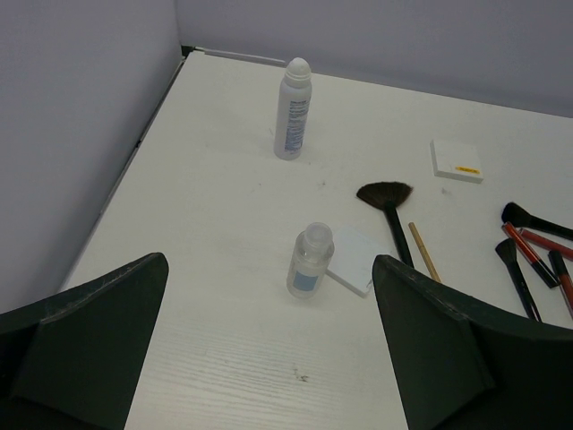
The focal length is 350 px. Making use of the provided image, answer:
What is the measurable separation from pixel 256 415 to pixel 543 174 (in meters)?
0.59

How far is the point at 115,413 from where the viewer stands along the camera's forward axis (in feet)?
0.34

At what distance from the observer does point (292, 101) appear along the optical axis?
1.498 feet

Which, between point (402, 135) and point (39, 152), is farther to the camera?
point (402, 135)

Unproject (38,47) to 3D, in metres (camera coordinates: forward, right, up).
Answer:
(0.348, -0.245, 0.175)

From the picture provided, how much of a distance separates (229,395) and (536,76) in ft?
2.54

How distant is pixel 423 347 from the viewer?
97 millimetres

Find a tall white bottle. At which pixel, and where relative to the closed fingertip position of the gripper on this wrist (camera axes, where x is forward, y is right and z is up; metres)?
(293, 109), offset (0.316, 0.019, 0.165)

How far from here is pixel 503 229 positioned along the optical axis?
50.5 cm

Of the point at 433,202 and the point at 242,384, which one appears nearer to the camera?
the point at 242,384

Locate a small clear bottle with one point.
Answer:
(311, 260)

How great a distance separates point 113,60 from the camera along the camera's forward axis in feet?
1.58

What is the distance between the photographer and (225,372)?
1.197 ft

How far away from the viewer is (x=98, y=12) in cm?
43.0

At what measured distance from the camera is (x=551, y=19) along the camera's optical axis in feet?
1.92

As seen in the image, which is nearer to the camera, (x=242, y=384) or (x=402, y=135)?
(x=242, y=384)

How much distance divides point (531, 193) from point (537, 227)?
76 mm

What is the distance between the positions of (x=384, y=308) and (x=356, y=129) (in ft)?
1.68

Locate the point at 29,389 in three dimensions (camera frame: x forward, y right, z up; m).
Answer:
(0.071, -0.052, -0.034)
